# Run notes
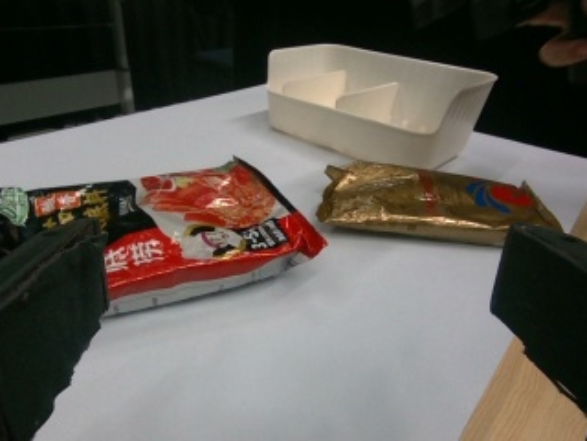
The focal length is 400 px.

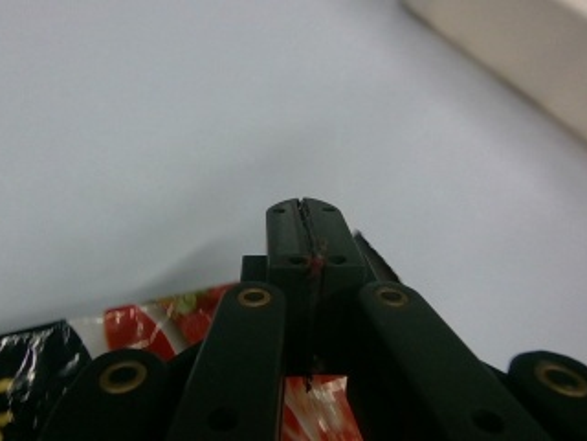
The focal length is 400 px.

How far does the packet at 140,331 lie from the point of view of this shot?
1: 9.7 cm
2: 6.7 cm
1

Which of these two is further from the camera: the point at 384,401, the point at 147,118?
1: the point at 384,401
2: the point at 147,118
2

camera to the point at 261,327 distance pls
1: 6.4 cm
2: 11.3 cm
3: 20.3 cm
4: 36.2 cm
1

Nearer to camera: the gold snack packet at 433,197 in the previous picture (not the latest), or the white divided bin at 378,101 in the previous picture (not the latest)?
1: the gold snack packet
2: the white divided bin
1

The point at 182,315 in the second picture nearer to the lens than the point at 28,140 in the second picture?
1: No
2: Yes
2

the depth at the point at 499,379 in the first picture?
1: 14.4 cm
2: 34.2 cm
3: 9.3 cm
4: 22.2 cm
4

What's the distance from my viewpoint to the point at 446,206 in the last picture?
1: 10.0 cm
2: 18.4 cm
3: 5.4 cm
2

